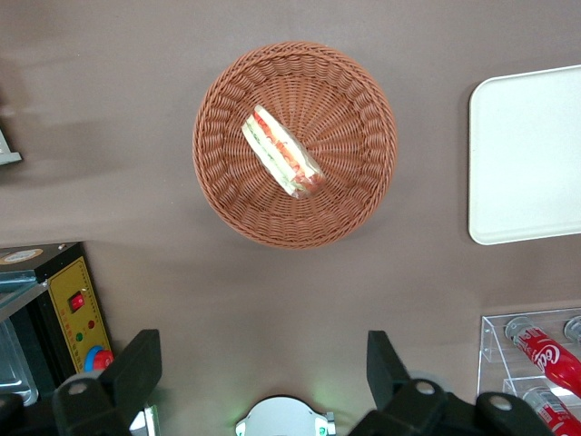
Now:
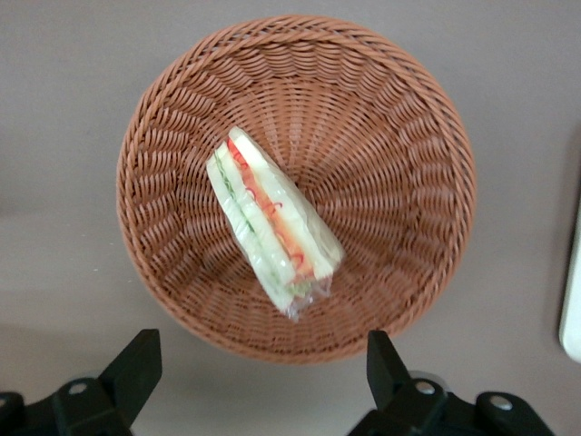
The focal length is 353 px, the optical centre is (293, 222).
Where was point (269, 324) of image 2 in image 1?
[282, 228]
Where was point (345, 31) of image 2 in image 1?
[315, 48]
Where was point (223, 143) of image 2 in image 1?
[251, 115]
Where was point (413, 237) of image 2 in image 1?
[367, 167]
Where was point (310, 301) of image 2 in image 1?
[304, 190]
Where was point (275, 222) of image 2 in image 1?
[284, 151]
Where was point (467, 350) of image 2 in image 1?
[411, 243]
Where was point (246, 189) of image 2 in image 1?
[266, 137]
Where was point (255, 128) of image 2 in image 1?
[269, 105]
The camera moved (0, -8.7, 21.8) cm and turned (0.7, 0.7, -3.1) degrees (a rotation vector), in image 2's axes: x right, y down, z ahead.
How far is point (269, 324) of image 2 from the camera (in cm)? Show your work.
Match in image 1: (282, 228)
Lens distortion: small
With the camera's turn undone = (282, 228) rotated by (-0.7, -0.7, 3.1) degrees = (277, 232)
Disparity in y = 232 - 324 = -92 px
Pixels from centre = 232 - 222 = 10 px
Depth = (focal length · move down - pixels from centre · move ahead) / disparity = (353 · (-8.7) - 10 · 21.8) / (-92) = (-3071.1 - 218) / (-92) = -3289.1 / (-92) = 35.8 cm
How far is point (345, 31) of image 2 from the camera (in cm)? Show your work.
Match in image 1: (315, 48)
Lens distortion: small
With the camera's turn undone = (315, 48) rotated by (-0.7, -0.7, 3.1) degrees = (320, 55)
Disparity in x = 320 - 345 = -25 px
Pixels from centre = 320 - 293 = 27 px
Depth = (focal length · move right - pixels from centre · move ahead) / disparity = (353 · 0 - 27 · 21.8) / (-25) = (0 - 588.6) / (-25) = -588.6 / (-25) = 23.5 cm
